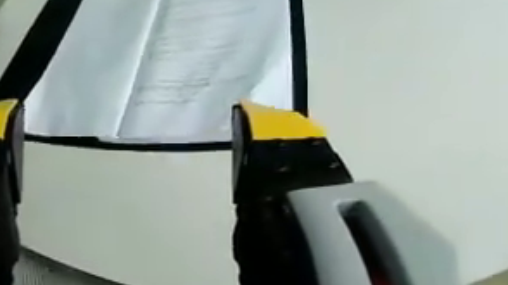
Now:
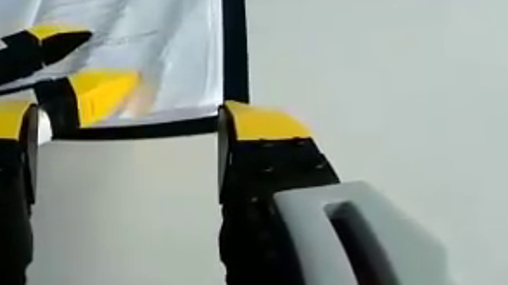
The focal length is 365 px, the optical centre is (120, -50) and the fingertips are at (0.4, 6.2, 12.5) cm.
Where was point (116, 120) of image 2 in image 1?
[213, 137]
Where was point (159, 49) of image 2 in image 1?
[251, 91]
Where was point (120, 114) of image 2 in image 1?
[217, 134]
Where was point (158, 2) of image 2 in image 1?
[248, 59]
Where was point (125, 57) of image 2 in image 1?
[223, 95]
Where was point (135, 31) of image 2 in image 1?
[230, 77]
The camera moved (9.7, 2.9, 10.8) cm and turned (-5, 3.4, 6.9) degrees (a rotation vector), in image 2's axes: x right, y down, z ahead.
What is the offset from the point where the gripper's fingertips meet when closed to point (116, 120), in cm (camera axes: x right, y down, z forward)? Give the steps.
Same point in image 1: (213, 137)
Lens distortion: too large to triangulate
Depth by eye ~ 21.3 cm
Right of the camera ~ -0.3 cm
Down from the camera ~ 10.7 cm
Offset = (right, down, depth) - fingertips = (-0.3, 10.7, 21.3) - (0.4, 6.2, 12.5) = (-0.7, 4.5, 8.8) cm
If I closed now, would that point be between the fingertips? no
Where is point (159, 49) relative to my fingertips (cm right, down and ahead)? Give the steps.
Same point in image 1: (251, 91)
Lens distortion: too large to triangulate
Depth by eye ~ 22.8 cm
Right of the camera = (x - centre x) * depth / focal length = (159 - 120) * 22.8 / 365 = 2.4 cm
Down from the camera = (y - centre y) * depth / focal length = (49 - (-50)) * 22.8 / 365 = 6.2 cm
Offset = (right, down, depth) - fingertips = (2.4, 6.2, 22.8) - (0.4, 6.2, 12.5) = (2.0, 0.0, 10.3) cm
If I closed now, would that point be between the fingertips? no
